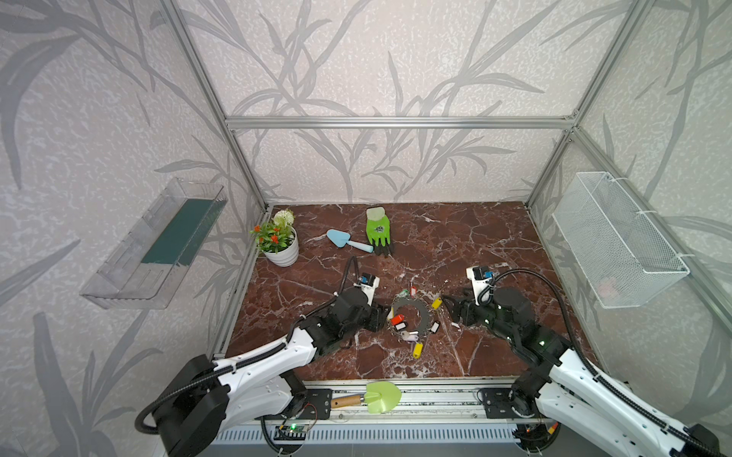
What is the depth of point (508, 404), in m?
0.747
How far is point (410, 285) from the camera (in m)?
0.985
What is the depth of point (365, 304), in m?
0.637
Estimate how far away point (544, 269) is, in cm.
102.8
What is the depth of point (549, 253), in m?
1.127
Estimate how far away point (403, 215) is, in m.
1.195
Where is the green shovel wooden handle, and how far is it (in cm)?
(379, 397), 74.9 cm
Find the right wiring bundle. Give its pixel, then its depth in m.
(533, 438), 0.732 m
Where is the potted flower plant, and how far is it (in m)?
(276, 239), 0.918 m
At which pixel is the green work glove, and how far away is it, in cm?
(378, 226), 113.6 cm
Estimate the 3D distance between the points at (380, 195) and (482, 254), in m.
0.492
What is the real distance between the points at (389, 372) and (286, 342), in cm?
39.5
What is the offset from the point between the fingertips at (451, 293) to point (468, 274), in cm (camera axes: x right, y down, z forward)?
2.5, -6.5, -8.0
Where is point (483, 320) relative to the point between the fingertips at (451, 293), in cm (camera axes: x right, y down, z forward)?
4.9, 3.8, -11.6
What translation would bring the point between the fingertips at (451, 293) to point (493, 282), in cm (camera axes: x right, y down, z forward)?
7.1, -5.1, -11.9
